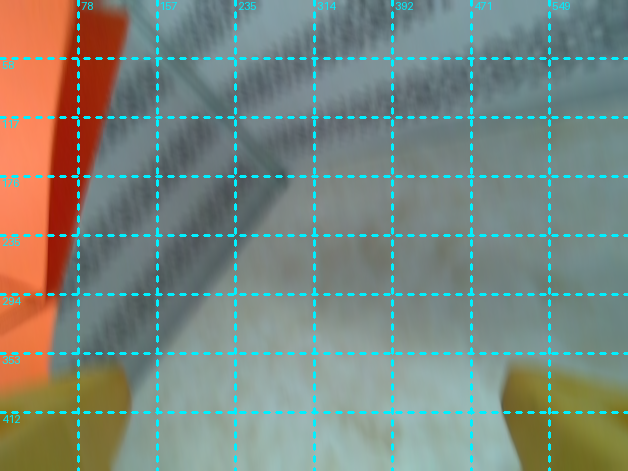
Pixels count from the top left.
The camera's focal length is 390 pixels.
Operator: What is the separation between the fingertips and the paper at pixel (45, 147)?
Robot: roughly 10.9 centimetres
